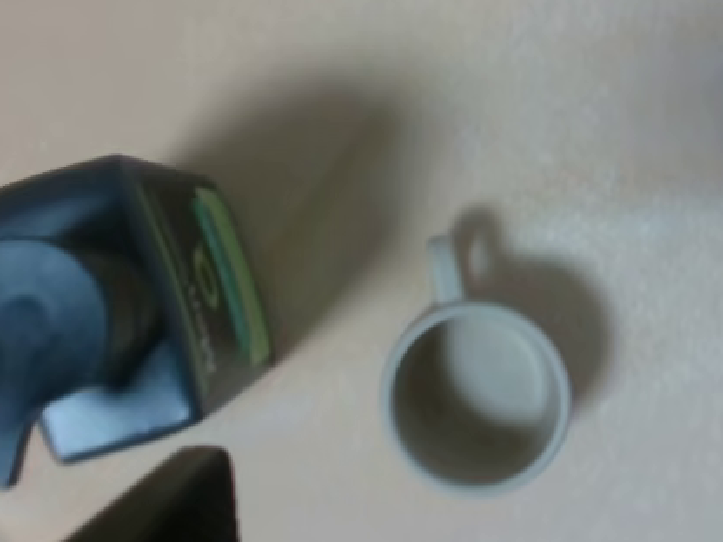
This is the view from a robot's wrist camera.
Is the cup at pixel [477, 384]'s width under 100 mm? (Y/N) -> Y
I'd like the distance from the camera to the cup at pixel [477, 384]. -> 333 mm
